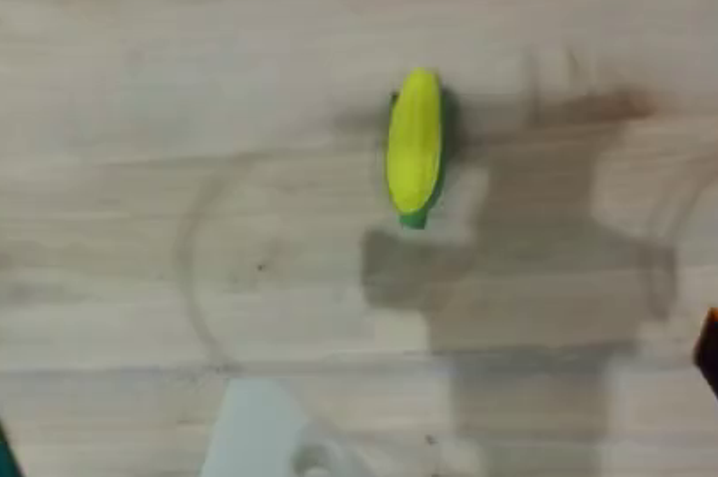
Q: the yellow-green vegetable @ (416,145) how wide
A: Roughly 3.5 centimeters.
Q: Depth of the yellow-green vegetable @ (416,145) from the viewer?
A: Roughly 36.4 centimeters.
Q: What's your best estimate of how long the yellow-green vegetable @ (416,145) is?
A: Roughly 9.0 centimeters.
